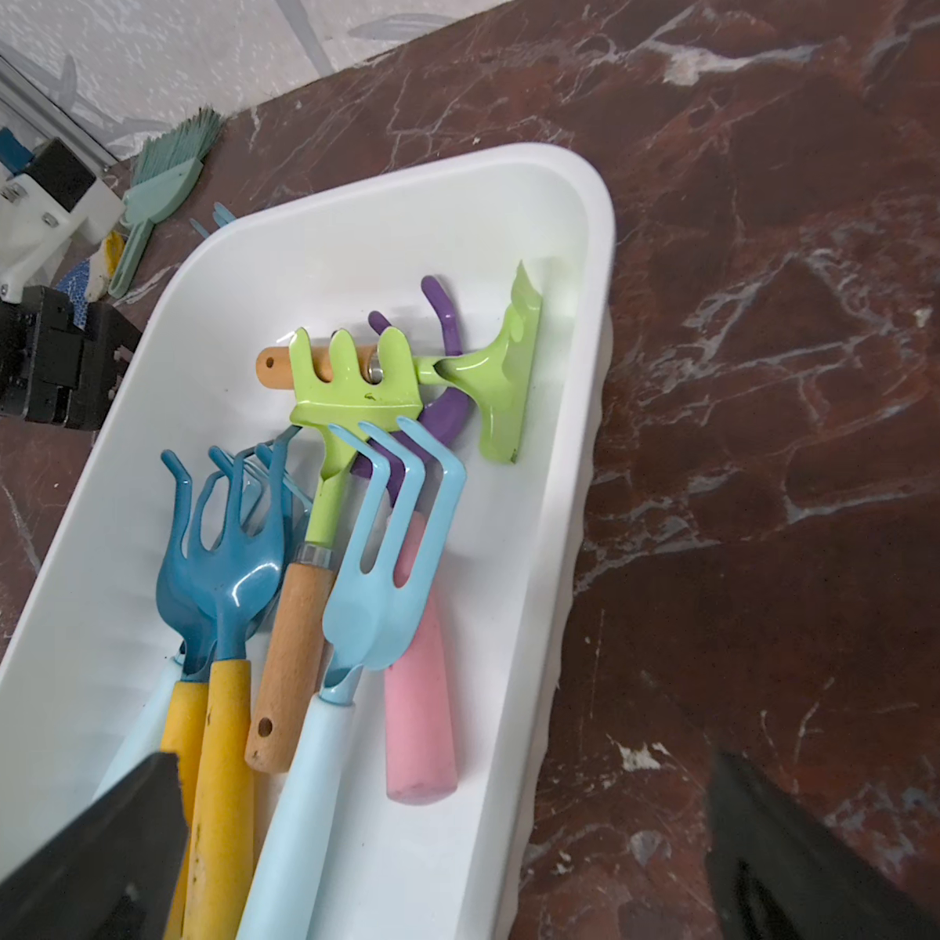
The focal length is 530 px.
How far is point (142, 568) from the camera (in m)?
0.286
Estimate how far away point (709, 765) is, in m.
0.163
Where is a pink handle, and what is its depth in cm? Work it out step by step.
Pixel: (421, 729)
Edge pixels: (385, 699), (449, 698)
Size in the image = √((449 - 385)² + (699 - 698)²) = 64 px
Real size ≈ 2.4 cm
Depth = focal length × real size / size in the image = 530 × 2.4 / 64 = 19.9 cm
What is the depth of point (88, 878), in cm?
7.1
